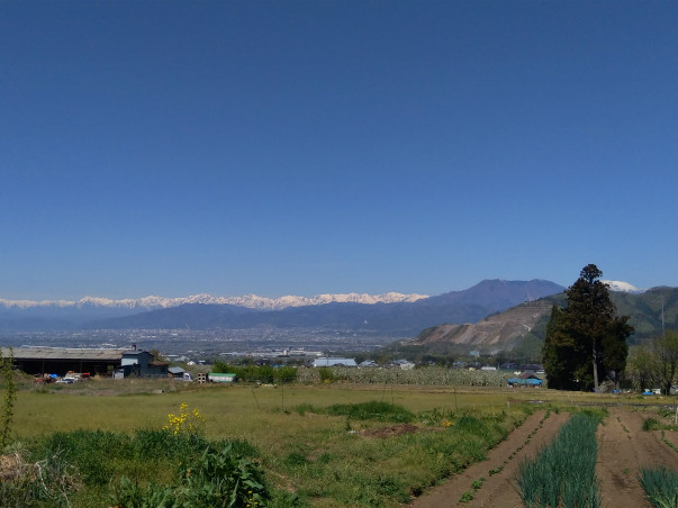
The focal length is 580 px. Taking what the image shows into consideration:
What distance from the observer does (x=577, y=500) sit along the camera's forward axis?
32.1 ft

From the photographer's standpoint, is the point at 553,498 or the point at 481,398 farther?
the point at 481,398

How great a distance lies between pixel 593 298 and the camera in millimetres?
54697

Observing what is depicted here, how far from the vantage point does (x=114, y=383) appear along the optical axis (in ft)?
161

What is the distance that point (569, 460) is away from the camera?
40.0ft

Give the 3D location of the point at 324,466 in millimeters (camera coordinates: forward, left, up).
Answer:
(13761, 357, -5061)

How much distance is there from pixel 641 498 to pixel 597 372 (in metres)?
48.5

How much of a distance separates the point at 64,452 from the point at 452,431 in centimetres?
1387

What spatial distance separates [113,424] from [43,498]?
43.2ft

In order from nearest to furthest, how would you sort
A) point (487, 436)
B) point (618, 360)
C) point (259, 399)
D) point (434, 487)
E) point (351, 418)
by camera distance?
point (434, 487), point (487, 436), point (351, 418), point (259, 399), point (618, 360)

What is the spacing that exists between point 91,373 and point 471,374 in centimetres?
4682

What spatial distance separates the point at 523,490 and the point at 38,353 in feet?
220

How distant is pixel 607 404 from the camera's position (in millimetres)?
41326

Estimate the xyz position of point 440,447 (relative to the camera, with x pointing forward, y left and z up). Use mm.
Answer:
(16335, -2811, -5423)

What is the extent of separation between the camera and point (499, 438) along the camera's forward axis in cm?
2137

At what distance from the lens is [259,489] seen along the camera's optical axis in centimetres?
822

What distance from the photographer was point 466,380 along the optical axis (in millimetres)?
73671

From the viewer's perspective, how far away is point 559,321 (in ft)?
182

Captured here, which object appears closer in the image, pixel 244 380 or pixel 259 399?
pixel 259 399

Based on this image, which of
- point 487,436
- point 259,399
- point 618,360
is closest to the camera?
point 487,436

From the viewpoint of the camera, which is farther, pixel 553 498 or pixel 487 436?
pixel 487 436

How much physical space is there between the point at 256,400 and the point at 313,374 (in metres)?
30.5

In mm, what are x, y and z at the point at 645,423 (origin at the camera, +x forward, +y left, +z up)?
(27114, -13986, -7740)
